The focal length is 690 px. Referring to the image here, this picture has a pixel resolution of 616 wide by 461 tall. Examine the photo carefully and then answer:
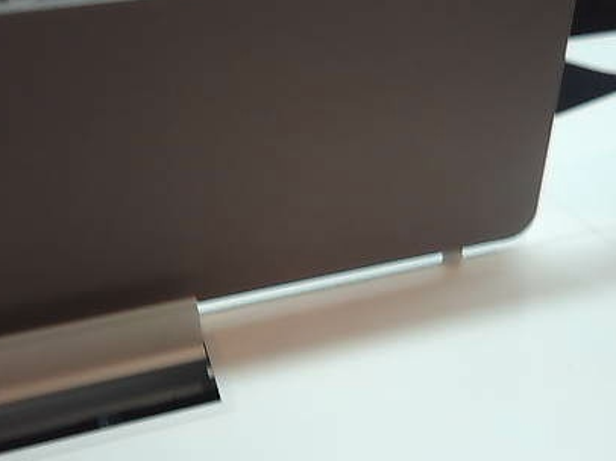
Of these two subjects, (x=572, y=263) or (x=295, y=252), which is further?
(x=572, y=263)

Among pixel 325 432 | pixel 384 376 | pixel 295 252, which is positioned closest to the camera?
pixel 325 432

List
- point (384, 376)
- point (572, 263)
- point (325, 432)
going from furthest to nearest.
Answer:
point (572, 263) → point (384, 376) → point (325, 432)

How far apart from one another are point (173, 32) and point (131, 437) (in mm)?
362

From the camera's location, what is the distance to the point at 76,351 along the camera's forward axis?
69.0cm

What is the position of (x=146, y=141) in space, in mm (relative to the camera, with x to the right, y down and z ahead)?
(-149, -82, 637)

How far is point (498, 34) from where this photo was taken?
0.696m

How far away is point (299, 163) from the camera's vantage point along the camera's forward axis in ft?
2.294

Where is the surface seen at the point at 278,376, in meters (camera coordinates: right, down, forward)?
(-0.030, 0.147, 0.683)

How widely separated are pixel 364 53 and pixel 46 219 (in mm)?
339

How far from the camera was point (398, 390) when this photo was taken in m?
0.662

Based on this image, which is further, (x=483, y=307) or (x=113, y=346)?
(x=483, y=307)

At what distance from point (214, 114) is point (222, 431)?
294 millimetres

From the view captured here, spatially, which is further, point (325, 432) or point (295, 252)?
point (295, 252)

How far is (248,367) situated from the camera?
697 mm

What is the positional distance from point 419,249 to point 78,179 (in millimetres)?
392

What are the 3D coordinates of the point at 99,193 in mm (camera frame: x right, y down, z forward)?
(-197, -35, 648)

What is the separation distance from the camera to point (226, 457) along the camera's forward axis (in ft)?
1.958

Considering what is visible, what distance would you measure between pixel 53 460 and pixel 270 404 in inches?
7.88

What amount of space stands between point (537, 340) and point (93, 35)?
20.47 inches

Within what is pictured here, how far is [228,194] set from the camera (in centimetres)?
69.3

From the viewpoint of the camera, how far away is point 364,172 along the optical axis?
730 mm

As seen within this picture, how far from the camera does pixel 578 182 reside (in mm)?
1019
